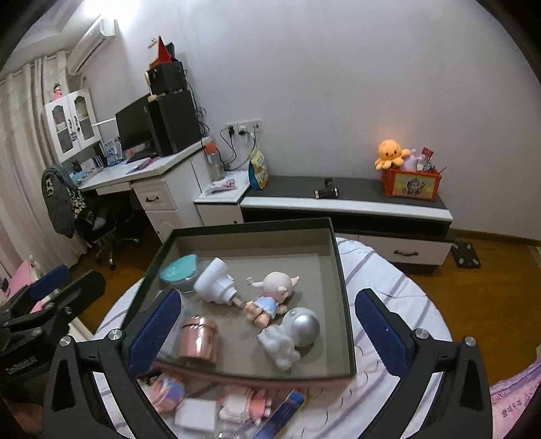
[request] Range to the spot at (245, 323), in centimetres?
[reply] Somewhere near 25.5 centimetres.
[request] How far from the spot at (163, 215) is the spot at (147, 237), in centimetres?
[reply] About 80.7 centimetres, straight-line.
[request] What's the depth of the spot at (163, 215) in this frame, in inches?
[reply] 44.5 inches from the camera.
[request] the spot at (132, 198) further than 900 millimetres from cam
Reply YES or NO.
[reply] YES
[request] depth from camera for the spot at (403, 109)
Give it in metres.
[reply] The spot at (403, 109) sits about 0.826 metres away.
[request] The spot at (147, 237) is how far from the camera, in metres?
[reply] The depth is 1.740 metres.
